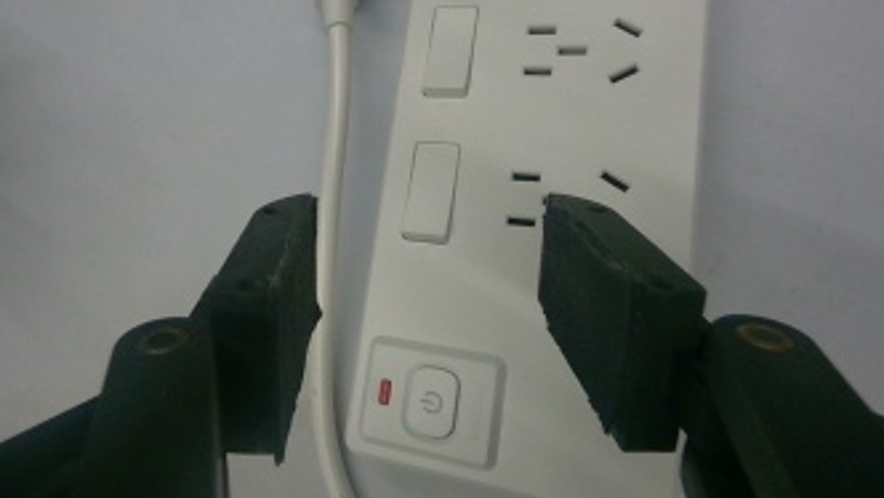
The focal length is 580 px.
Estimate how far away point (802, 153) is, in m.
0.161
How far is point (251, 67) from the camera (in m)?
0.233
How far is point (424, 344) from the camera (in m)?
0.162
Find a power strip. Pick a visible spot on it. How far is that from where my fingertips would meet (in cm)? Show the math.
Where the fingertips would meet: pixel (425, 238), depth ~ 11.2 cm
Power strip: pixel (552, 97), depth ~ 16.4 cm
Ahead = object depth - fingertip depth = 16.4 - 11.2 = 5.2 cm
Right of the fingertips ~ 4.0 cm
Down from the fingertips ~ -3.7 cm
Straight-line distance = sqrt(ahead**2 + right**2 + down**2) = sqrt(5.2**2 + 4.0**2 + (-3.7)**2) = 7.5 cm
